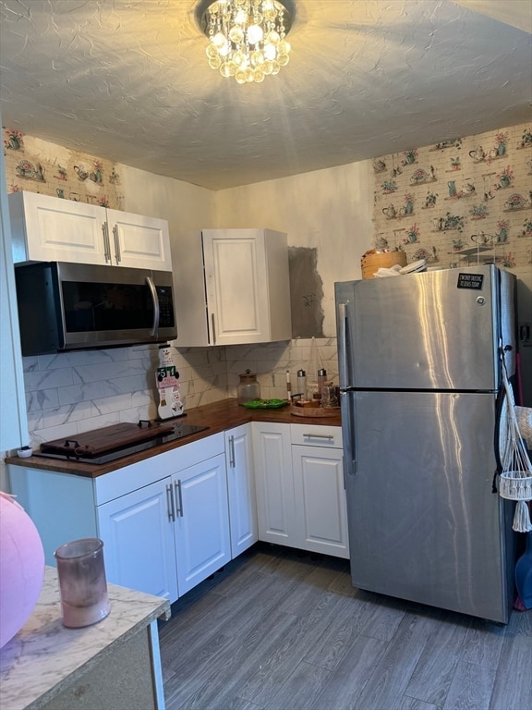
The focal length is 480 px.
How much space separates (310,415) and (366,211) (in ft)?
4.52

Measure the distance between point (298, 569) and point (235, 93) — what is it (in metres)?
2.53

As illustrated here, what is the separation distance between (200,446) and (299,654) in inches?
41.8

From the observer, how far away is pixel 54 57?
1734mm

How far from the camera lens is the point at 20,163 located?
2371 mm

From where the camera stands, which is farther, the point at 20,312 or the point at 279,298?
the point at 279,298

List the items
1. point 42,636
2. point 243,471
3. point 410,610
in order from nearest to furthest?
1. point 42,636
2. point 410,610
3. point 243,471

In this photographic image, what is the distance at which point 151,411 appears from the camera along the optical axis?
9.87ft

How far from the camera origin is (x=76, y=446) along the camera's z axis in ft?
7.33

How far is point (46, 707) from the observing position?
82cm

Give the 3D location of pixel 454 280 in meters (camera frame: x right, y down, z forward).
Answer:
(0.82, -0.32, 2.08)

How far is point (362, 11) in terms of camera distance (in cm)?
158

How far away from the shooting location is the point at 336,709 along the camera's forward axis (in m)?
1.80

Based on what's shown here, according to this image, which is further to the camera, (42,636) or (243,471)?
(243,471)

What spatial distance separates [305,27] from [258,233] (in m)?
1.52

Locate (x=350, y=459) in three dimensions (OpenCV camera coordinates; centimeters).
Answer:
(43, 53, 243)

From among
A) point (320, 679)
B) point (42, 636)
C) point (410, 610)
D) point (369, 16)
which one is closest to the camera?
point (42, 636)

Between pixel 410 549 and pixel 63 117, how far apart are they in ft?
8.52

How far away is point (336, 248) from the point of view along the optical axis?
3250 millimetres

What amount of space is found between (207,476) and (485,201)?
2.21m

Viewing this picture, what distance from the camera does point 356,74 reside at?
1982mm

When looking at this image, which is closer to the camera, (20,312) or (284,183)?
(20,312)

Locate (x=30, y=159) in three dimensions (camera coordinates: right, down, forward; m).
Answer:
(-1.18, -0.98, 2.41)
